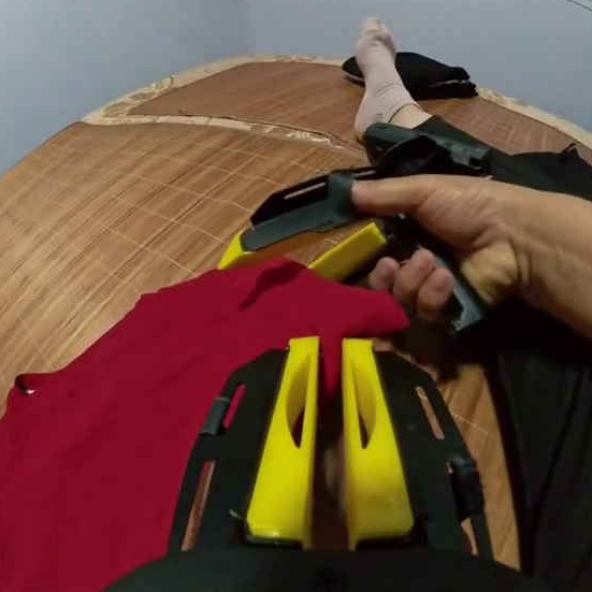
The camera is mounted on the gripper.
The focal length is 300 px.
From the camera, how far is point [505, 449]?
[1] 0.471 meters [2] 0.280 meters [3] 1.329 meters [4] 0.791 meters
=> [2]
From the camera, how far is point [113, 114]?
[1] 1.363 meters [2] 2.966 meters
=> [1]
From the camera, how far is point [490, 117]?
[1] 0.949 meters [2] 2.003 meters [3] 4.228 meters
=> [1]
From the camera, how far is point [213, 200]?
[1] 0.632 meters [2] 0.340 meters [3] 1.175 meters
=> [1]
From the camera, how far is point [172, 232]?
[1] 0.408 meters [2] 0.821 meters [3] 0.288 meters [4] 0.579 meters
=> [4]
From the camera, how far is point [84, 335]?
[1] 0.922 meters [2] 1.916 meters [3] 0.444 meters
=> [3]
